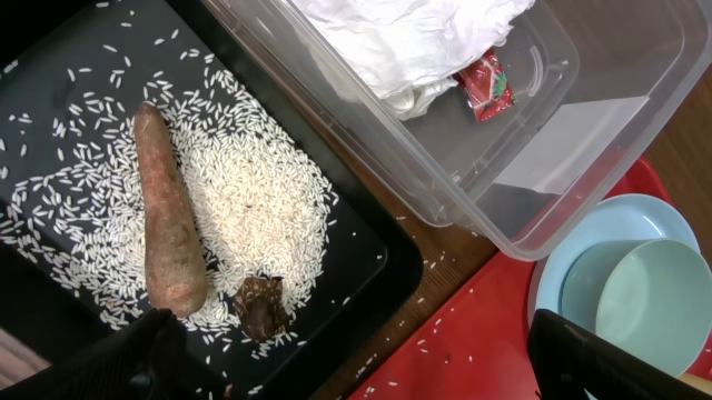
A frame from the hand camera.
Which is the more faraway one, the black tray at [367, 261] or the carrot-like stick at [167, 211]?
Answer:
The black tray is further.
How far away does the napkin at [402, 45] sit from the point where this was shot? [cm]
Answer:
It's roughly 22.4 cm from the lens.
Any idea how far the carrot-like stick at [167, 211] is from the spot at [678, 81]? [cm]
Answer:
It comes to 29.5 cm.
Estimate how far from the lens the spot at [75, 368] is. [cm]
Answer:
The depth is 6.3 cm.
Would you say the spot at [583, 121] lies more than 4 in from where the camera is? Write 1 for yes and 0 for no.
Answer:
1
